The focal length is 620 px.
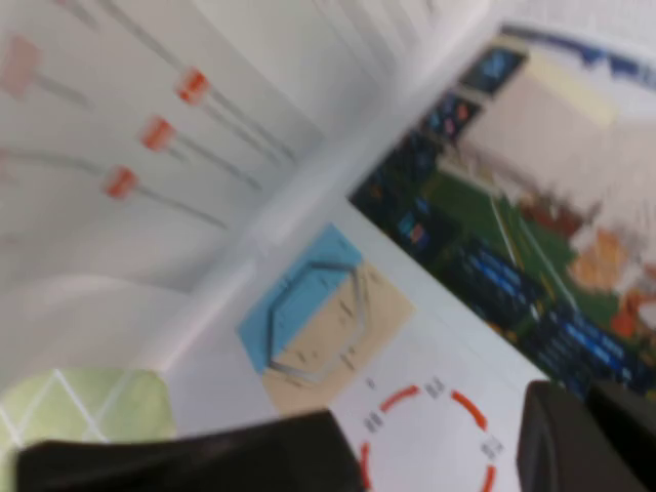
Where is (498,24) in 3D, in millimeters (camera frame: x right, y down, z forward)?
(58, -79, 211)

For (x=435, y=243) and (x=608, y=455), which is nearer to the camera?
(x=608, y=455)

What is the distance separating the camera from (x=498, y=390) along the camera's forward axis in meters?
0.165

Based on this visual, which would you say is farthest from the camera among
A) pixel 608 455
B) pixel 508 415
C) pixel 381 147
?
pixel 381 147

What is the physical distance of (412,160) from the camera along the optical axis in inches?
8.35

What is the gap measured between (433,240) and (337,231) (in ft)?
0.125

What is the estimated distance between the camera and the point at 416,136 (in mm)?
215

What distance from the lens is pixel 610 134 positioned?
0.173 meters

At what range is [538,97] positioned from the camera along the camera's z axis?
7.52 inches

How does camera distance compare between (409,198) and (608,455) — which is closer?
(608,455)

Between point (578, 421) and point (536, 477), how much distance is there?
0.52 inches

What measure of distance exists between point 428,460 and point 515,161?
91 mm

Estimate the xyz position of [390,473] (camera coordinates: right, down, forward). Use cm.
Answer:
(1.8, 6.0, 17.5)

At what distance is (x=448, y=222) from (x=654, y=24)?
79 mm

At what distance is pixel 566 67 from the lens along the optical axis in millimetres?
189

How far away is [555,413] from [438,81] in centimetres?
14.7

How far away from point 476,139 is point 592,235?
0.051 m

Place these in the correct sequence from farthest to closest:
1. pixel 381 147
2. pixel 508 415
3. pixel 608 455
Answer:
pixel 381 147 > pixel 508 415 > pixel 608 455

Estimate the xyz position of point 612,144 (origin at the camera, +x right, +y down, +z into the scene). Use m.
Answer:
(0.078, -0.032, 0.172)

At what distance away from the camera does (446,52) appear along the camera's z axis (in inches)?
8.69

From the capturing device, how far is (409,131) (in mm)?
218

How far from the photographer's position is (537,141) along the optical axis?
18.6 cm

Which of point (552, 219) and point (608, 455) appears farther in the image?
point (552, 219)
